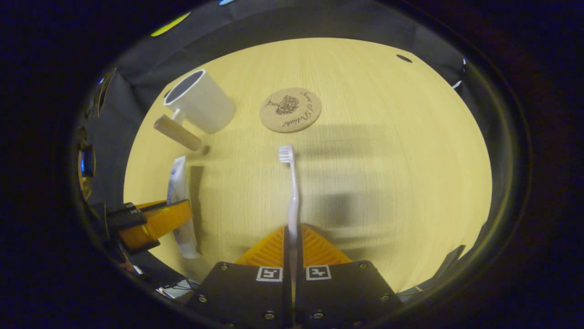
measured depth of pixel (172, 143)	227 millimetres
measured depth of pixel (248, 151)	180 millimetres
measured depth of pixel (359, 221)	133 millimetres
